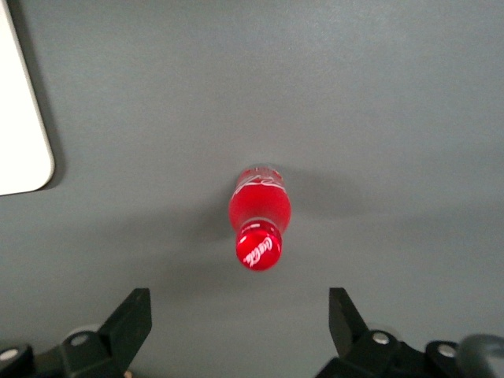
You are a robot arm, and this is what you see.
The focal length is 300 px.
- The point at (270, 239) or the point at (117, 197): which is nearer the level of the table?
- The point at (117, 197)
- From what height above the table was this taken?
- 336 millimetres
